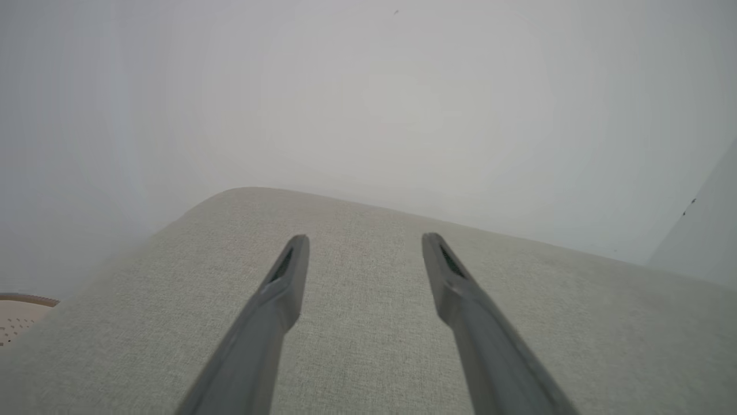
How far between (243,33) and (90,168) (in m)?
0.488

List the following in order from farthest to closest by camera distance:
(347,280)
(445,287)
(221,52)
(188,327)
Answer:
(221,52)
(347,280)
(188,327)
(445,287)

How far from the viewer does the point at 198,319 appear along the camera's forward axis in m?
0.249

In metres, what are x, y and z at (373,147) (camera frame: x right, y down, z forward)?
(0.012, -0.110, 0.638)

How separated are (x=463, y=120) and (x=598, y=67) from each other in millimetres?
276

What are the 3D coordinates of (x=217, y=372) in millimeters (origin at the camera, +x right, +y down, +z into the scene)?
(-32, 38, 59)

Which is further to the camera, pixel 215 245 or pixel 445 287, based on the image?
pixel 215 245

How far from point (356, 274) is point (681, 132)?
782mm

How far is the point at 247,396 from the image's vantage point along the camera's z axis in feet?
0.191

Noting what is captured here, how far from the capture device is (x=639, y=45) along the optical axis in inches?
20.31

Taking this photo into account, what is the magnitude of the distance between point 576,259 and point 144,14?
0.921m

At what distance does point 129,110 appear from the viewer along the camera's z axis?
634 mm

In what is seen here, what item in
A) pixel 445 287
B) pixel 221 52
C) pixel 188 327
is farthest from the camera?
pixel 221 52

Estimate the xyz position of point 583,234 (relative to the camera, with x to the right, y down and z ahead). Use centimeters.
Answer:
(54.7, 9.7, 69.9)

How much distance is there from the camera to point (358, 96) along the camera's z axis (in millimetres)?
591

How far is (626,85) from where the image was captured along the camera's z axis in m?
0.550

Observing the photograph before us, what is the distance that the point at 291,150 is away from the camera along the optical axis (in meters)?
0.653

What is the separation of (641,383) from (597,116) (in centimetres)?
52.9

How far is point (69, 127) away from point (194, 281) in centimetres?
58.9

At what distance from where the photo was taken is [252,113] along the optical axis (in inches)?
24.48

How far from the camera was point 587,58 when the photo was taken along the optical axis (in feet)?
1.750

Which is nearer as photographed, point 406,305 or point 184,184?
point 406,305

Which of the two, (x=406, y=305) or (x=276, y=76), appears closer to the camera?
(x=406, y=305)
